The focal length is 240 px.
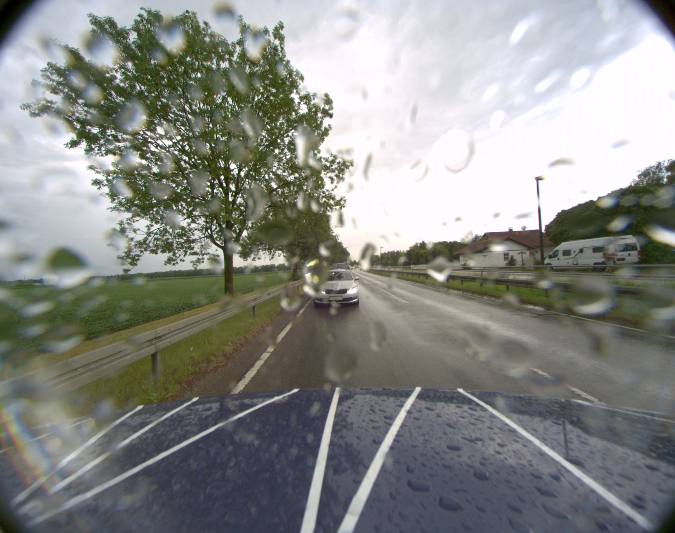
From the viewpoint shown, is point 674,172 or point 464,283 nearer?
point 464,283

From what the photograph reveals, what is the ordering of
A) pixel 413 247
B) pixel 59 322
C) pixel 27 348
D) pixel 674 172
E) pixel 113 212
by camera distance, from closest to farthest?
1. pixel 113 212
2. pixel 27 348
3. pixel 59 322
4. pixel 674 172
5. pixel 413 247

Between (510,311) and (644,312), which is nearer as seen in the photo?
(644,312)

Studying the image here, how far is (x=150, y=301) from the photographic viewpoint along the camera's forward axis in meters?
23.3

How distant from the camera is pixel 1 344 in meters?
9.98

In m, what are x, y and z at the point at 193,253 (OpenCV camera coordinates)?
(-9.37, -0.99, 15.28)

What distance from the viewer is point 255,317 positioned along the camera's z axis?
7.74m

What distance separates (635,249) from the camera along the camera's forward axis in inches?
668

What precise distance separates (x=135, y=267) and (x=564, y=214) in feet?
114

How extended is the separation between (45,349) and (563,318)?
18.8 metres

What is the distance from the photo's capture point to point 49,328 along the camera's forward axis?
12622 millimetres

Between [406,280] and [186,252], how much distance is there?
18.9 m

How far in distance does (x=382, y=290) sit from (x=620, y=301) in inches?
402

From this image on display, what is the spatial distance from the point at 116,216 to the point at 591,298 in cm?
1451

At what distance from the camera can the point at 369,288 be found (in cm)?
1653

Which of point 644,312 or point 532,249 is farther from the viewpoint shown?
point 532,249

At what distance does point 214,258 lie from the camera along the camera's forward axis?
17.0 meters

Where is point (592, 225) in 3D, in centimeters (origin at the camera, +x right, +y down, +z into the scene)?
(2197, -379, 2051)

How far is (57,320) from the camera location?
1544cm

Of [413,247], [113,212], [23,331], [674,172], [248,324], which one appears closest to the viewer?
[248,324]

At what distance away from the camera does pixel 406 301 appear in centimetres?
1055

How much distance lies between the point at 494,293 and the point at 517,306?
208cm

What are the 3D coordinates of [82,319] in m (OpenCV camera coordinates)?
(-16.20, 3.18, 15.00)
